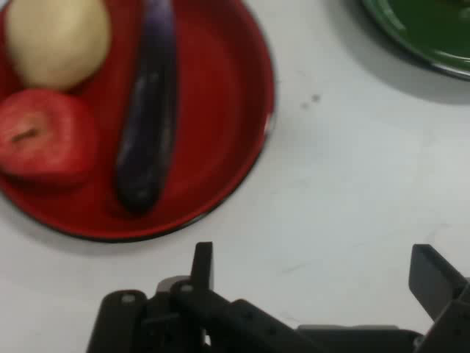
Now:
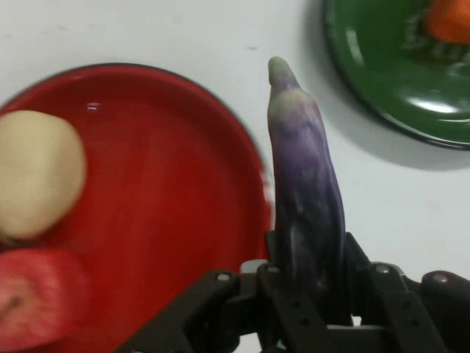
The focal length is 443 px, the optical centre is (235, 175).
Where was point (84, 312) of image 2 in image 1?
[92, 160]
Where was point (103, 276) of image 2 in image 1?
[113, 138]
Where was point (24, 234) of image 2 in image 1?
[49, 82]
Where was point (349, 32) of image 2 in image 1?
out of view
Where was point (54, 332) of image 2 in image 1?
[64, 163]
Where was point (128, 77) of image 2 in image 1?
out of view
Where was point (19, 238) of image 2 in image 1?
[44, 85]
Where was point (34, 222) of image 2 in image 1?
[59, 72]
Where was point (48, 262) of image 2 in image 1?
[67, 104]
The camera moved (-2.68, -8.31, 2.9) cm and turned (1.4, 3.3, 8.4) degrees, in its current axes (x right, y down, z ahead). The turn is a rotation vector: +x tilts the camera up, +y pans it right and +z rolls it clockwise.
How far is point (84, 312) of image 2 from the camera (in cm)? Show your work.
Same point in image 1: (92, 160)
Lens distortion: small
Corrected for the turn = (92, 160) rotated by (-1.4, -3.3, -8.4) degrees = (63, 194)
Shift in y = 194 - 312 = -118 px
Pixels from centre = 194 - 175 = 19 px
Depth = (focal length * move down - pixels from centre * move ahead) / shift = (443 * (-8.31) - 19 * 2.9) / (-118) = (-3681.33 - 55.1) / (-118) = -3736.43 / (-118) = 31.7 cm
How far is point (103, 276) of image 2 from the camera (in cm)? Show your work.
Same point in image 1: (113, 138)
Lens distortion: small
Corrected for the turn = (113, 138) rotated by (-1.4, -3.3, -8.4) degrees = (82, 169)
Shift in y = 169 - 276 = -107 px
Pixels from centre = 169 - 175 = -6 px
Depth = (focal length * move down - pixels from centre * move ahead) / shift = (443 * (-8.31) - (-6) * 2.9) / (-107) = (-3681.33 - (-17.4)) / (-107) = -3663.93 / (-107) = 34.2 cm
